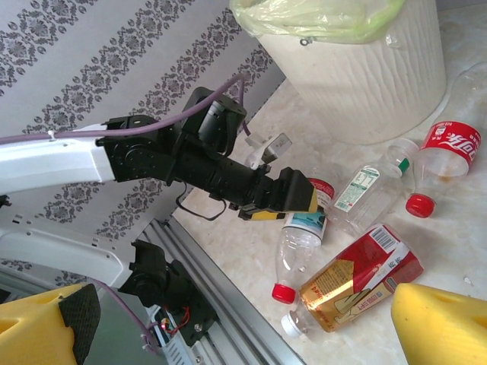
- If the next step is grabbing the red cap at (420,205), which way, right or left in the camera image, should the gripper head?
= right
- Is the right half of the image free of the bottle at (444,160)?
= no
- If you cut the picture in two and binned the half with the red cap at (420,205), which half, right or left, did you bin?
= right
